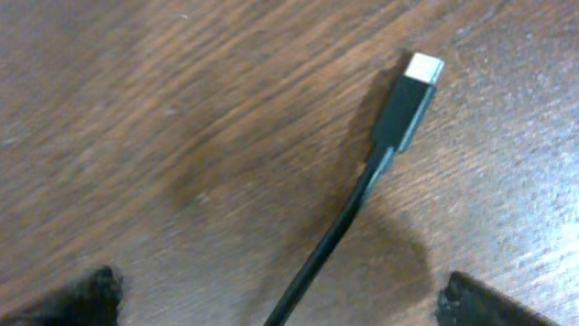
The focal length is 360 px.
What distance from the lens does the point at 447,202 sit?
103 mm

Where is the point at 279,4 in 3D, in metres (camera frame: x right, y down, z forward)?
(-0.003, -0.045, 0.101)

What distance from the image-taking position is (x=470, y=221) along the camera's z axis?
10.2 cm

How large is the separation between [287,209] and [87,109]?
7.3 centimetres

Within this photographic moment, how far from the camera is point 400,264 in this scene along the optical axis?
0.108m

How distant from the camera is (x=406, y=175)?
4.06 inches

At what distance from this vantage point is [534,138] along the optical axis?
0.096 meters

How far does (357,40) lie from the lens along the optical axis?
0.325ft

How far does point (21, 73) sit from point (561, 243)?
17.4 centimetres

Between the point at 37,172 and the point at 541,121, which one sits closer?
the point at 541,121

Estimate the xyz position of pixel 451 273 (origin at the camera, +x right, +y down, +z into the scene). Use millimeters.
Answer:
(46, 31, 103)

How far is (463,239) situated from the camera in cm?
10.4

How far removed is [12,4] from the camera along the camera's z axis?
0.371 ft

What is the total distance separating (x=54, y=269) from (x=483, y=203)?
0.144 metres

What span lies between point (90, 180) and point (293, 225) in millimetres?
70

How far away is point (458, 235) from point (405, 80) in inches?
1.85

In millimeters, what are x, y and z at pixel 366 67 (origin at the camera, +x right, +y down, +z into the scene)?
(21, -27, 100)

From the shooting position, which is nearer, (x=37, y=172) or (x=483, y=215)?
(x=483, y=215)

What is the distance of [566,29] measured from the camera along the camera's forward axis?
0.299 feet

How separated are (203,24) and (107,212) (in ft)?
0.229
